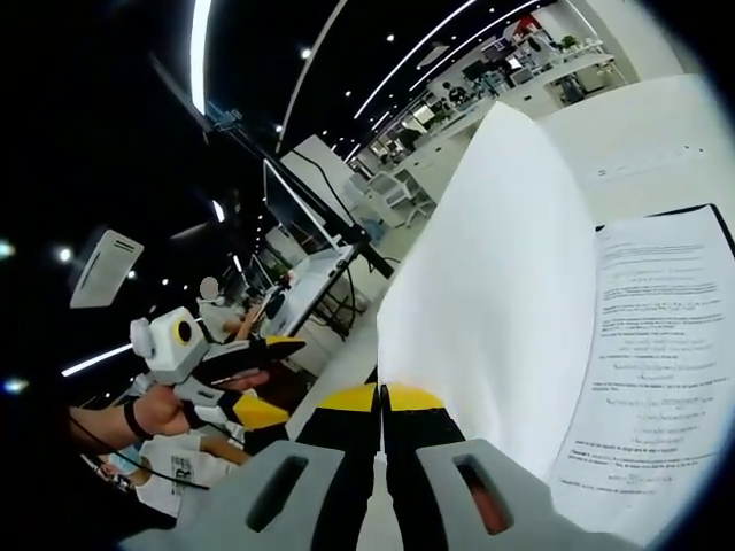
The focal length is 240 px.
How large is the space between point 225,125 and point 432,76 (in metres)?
5.960

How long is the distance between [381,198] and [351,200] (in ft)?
2.536

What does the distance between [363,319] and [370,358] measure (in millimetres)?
140

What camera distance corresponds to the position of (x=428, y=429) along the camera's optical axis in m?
0.071

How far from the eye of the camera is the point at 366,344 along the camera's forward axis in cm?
43.5

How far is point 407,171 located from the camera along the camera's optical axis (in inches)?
112.94

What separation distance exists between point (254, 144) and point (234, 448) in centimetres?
104.6

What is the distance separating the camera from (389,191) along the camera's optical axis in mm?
3161

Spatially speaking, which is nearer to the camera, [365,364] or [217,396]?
[217,396]

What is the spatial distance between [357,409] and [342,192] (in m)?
4.391

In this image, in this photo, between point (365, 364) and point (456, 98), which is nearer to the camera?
point (365, 364)

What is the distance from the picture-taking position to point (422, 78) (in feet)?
13.532

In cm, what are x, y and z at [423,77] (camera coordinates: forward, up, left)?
(410.4, 473.4, -108.3)

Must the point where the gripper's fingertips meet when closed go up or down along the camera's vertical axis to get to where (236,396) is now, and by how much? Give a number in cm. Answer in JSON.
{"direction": "down", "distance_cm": 4.0}

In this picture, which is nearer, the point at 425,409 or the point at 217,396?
the point at 425,409

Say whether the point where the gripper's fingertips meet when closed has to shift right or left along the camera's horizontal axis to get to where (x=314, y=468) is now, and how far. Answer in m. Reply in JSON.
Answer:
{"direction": "left", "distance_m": 0.020}

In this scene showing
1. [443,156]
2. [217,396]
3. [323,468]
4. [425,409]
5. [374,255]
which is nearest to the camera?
[323,468]

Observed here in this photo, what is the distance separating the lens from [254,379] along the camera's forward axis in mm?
255

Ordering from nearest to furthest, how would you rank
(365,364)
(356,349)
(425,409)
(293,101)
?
(425,409) → (365,364) → (356,349) → (293,101)

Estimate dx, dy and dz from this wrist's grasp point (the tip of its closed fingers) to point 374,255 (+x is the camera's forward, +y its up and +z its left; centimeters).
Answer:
(52.2, 12.9, 0.8)

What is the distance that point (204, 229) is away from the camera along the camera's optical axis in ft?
4.532

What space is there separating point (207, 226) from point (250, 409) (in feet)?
5.633

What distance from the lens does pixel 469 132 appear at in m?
2.104

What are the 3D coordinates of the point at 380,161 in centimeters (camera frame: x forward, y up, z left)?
(493.0, 264.8, -9.0)

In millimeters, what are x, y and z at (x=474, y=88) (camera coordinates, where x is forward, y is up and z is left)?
(3664, 4104, -2099)

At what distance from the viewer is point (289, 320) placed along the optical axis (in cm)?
45.1

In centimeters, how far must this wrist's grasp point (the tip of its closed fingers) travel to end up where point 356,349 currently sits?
33.4
